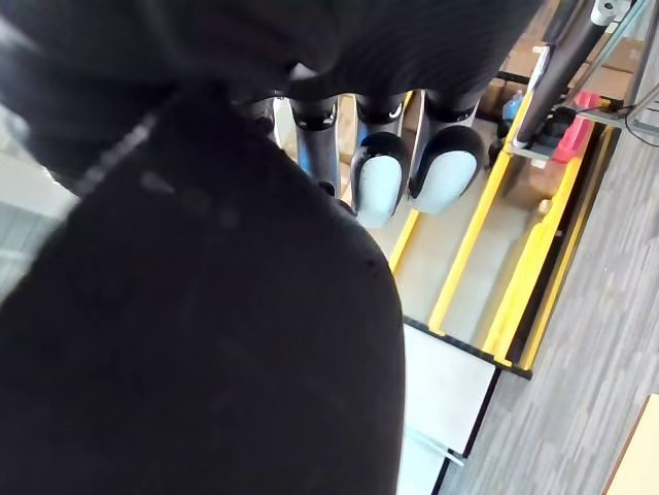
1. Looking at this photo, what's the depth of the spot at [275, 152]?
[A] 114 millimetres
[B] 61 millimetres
B
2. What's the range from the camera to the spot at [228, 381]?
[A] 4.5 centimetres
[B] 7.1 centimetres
A
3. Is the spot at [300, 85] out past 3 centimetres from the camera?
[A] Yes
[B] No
A
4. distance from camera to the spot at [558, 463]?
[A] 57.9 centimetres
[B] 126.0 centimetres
B
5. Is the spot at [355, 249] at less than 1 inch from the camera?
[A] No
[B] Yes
A
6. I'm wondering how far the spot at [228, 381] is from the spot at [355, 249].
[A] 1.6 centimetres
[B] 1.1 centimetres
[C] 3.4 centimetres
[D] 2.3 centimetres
C
